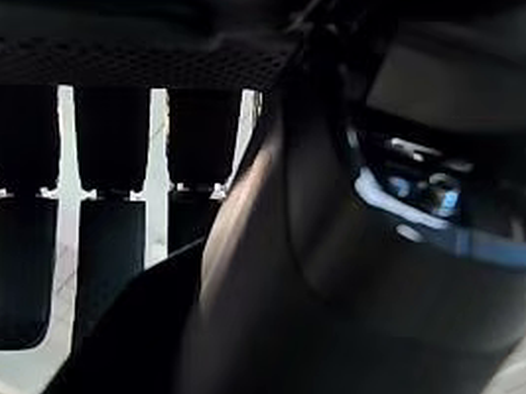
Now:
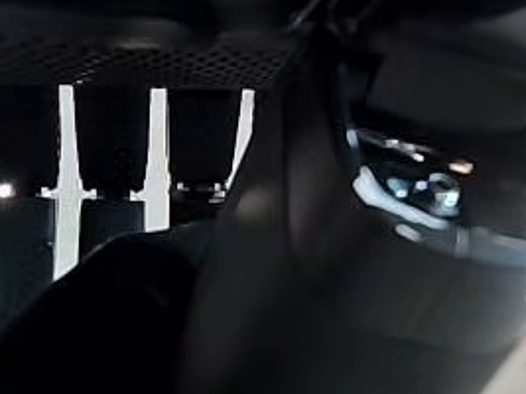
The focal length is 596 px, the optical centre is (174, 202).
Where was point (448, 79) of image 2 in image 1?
on the gripper
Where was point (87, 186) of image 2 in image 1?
moved
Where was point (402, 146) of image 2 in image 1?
on the gripper
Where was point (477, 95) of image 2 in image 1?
on the gripper
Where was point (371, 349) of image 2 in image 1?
on the gripper
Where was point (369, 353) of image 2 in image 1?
on the gripper
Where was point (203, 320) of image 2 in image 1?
on the gripper
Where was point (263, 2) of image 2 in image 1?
on the gripper
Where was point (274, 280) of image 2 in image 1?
on the gripper
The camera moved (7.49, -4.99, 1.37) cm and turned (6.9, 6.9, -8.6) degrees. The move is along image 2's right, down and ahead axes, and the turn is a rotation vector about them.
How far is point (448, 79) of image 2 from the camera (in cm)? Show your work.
Same point in image 1: it moves with the camera, so can't triangulate
Estimated depth ≈ 5.9 cm
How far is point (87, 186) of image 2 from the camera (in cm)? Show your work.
Same point in image 1: it moved, so can't triangulate
Estimated depth ≈ 15.7 cm
